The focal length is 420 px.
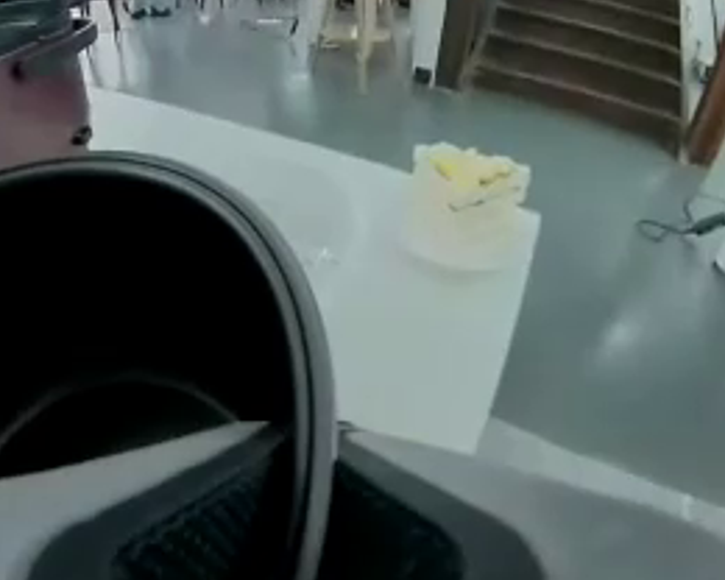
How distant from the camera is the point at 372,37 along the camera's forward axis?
194.2 cm

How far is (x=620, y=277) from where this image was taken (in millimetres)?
1247

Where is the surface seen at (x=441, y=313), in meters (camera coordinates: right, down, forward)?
(0.063, 0.019, 0.336)

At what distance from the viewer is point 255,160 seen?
1.560 ft

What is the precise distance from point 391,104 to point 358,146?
1.521 ft

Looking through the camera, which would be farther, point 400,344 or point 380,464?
point 400,344

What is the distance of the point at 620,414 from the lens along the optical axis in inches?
37.46

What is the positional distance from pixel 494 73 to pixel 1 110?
7.860ft

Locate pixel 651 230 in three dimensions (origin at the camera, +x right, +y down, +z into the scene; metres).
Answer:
(1.058, -0.181, 1.405)

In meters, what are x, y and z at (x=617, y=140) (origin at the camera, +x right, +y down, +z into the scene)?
(1.282, -0.683, 1.865)

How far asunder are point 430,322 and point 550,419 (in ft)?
2.547

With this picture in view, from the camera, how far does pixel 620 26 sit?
6.754 ft

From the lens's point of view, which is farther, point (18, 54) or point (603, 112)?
point (603, 112)

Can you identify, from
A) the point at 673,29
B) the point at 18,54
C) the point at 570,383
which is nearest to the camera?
the point at 18,54

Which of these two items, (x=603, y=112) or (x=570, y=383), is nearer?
(x=570, y=383)

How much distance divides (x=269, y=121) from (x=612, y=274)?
1580 mm

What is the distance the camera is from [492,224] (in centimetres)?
37.6

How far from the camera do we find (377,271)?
0.363 metres

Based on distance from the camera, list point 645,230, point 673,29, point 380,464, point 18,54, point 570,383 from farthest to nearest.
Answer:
point 673,29, point 645,230, point 570,383, point 18,54, point 380,464

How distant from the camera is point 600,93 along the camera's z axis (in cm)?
198.3

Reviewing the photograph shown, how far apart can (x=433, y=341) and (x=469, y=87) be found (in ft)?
7.428

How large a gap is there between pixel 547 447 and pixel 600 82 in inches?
79.84

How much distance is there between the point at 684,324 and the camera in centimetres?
112.3
